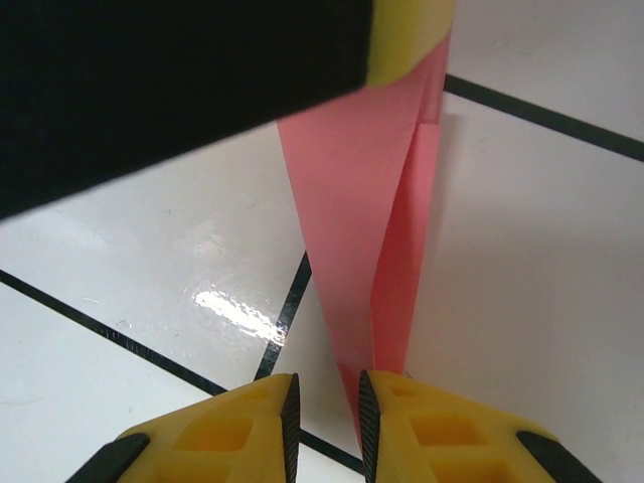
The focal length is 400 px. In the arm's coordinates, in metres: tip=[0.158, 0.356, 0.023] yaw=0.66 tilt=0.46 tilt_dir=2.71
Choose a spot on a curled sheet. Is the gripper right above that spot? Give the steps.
Curled sheet: at (360, 151)
Spot straight below the gripper: (339, 374)
Gap right in the picture: about 0.007 m
Gap up in the picture: about 0.056 m
Picture right, in the arm's axes = (cos(yaw), sin(yaw)) = (cos(0.66), sin(0.66)) = (0.790, 0.613)
Picture up, in the arm's axes = (-sin(yaw), cos(yaw)) = (-0.613, 0.790)
Move = gap right * picture right + gap up * picture up = 0.007 * (0.790, 0.613) + 0.056 * (-0.613, 0.790) = (-0.029, 0.049) m
Goal = tip + move = (0.158, 0.356) + (-0.029, 0.049) = (0.129, 0.405) m
Distance to move = sqrt((-0.029)^2 + 0.049^2) = 0.057 m
Lined up (within 0.02 m)? 0.057 >= 0.02, so no
